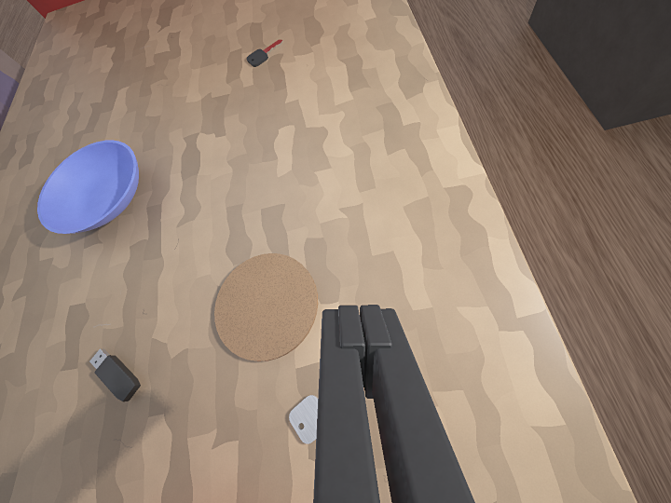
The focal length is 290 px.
For this image, is pixel (504, 41) less than 260 centimeters away from the camera?
Answer:
yes
Which is the far one, the coaster at (266, 307) or the bowl at (89, 188)?
Answer:
the bowl
Measure how much further back the plug at (115, 375) is relative to the key at (306, 417).
Answer:
3.1 centimeters
Pixel (148, 423) and pixel (605, 61): how much farther off is the second one?
Answer:
83.4 centimeters
